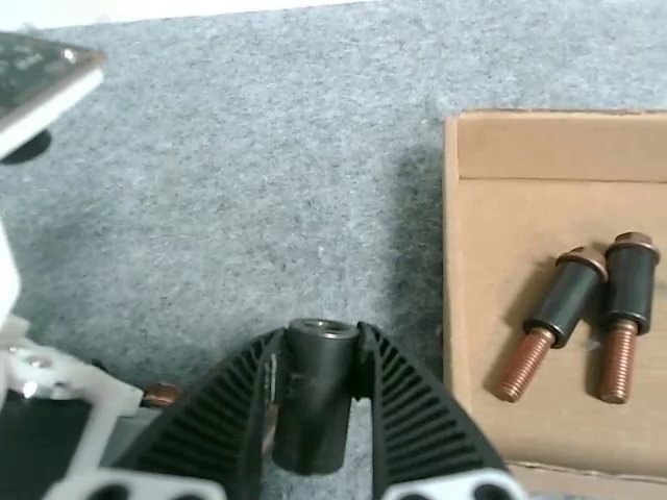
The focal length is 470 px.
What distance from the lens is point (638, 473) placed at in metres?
0.159

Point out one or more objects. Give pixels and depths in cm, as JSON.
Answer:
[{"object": "sleeve", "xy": [311, 407], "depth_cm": 11.8}]

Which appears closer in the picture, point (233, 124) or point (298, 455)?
point (298, 455)

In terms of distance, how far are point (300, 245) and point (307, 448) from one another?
0.405 ft

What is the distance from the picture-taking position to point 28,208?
0.843 ft

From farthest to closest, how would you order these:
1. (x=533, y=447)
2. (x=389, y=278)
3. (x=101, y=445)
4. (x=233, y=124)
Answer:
(x=233, y=124) > (x=389, y=278) > (x=533, y=447) > (x=101, y=445)

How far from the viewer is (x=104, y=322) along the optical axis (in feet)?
0.690

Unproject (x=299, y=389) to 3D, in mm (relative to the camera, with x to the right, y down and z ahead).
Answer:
(-12, 35, 119)

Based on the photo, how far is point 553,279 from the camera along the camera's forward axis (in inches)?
7.69

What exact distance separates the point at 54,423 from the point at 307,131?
0.212m

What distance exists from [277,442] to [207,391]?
3.5 centimetres

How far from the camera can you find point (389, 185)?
0.818ft

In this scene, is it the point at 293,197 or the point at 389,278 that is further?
the point at 293,197

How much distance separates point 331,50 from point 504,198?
173mm

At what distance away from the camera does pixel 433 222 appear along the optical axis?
23.2 centimetres

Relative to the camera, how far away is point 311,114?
29.1 centimetres

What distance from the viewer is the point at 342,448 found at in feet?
0.404

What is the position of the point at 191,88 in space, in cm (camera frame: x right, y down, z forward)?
(-10.3, -10.9, 31.5)
